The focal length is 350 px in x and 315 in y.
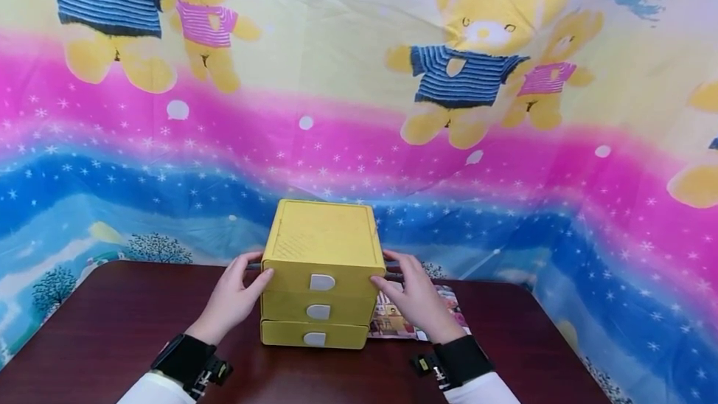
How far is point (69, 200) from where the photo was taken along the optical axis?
660 mm

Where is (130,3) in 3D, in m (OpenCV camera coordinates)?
(-0.366, -0.353, 0.535)

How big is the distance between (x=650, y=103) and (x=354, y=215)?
567mm

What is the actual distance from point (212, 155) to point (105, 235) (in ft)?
1.083

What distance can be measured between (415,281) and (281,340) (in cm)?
27.1

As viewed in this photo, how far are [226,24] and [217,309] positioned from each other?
457mm

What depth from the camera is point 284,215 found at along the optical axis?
624mm

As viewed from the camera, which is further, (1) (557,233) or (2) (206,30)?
(1) (557,233)

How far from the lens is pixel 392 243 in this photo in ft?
2.633

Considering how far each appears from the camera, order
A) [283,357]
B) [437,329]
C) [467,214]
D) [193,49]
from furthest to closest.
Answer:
1. [467,214]
2. [283,357]
3. [193,49]
4. [437,329]

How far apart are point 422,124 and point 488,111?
12.1 cm

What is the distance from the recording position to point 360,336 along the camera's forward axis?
614 mm

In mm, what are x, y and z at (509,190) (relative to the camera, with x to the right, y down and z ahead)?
(326, -28, 781)

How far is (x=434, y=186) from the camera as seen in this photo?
768 mm

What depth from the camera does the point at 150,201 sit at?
0.676 metres

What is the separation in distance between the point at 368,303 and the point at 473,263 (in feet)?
1.279

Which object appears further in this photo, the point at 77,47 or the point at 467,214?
the point at 467,214

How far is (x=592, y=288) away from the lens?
699mm

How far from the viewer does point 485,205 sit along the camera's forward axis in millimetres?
801

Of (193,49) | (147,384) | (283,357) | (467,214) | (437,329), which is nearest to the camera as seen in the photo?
(147,384)

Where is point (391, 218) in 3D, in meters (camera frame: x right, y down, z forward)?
(0.072, 0.041, 0.775)

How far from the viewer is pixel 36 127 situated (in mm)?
570

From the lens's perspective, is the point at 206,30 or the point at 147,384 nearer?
the point at 147,384
